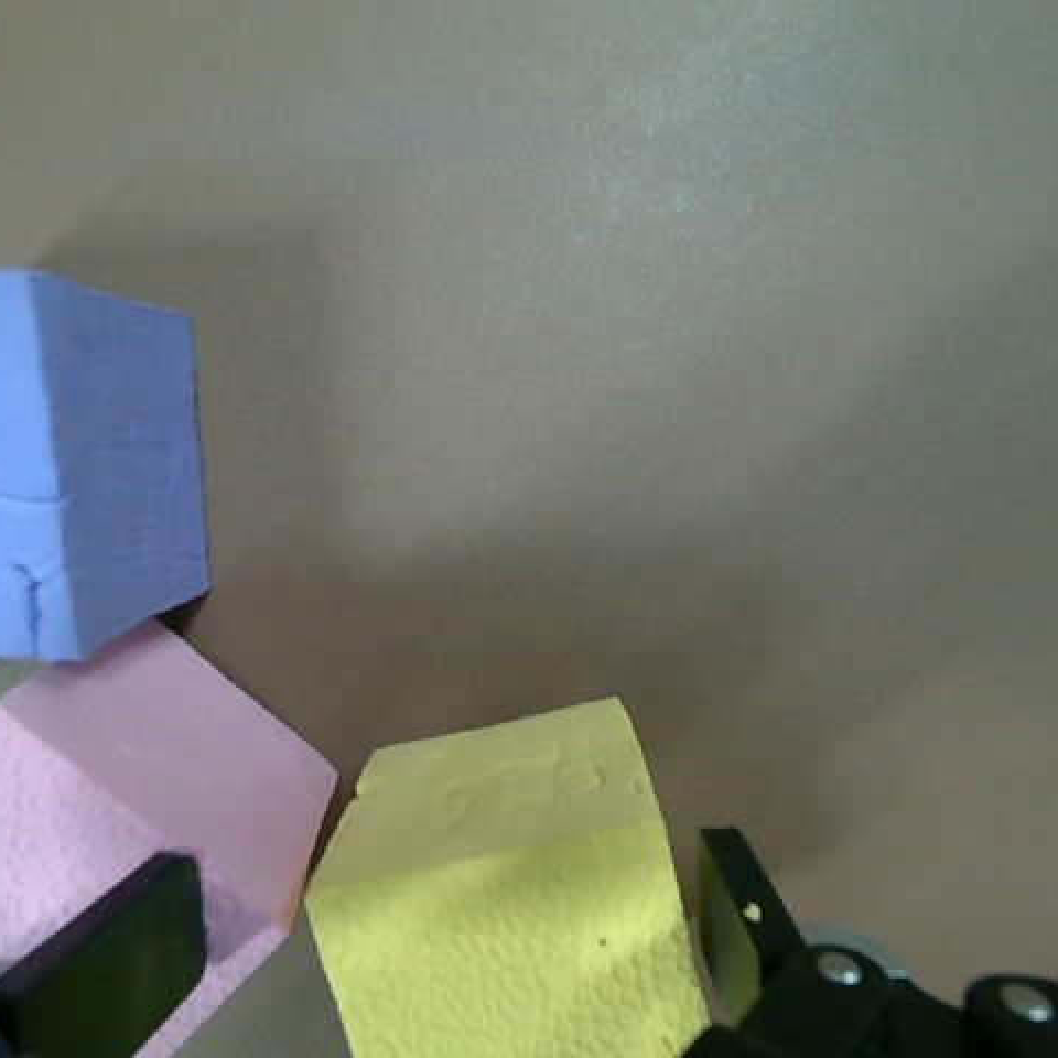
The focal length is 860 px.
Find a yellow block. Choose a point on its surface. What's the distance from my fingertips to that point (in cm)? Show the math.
Where the fingertips would meet: at (449, 843), depth ≈ 16.4 cm
Yellow block: at (492, 902), depth ≈ 12.9 cm
Forward = object depth − fingertip depth = 12.9 − 16.4 = -3.5 cm
Right of the fingertips ≈ 0.9 cm
Down from the fingertips ≈ -0.3 cm
Straight-line distance = √(forward² + right² + down²) = √((-3.5)² + 0.9² + (-0.3)²) = 3.6 cm
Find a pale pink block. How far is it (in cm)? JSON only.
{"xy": [120, 759], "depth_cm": 14.7}
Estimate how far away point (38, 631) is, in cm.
13.9
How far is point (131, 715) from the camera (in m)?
0.159
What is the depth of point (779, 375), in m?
0.184
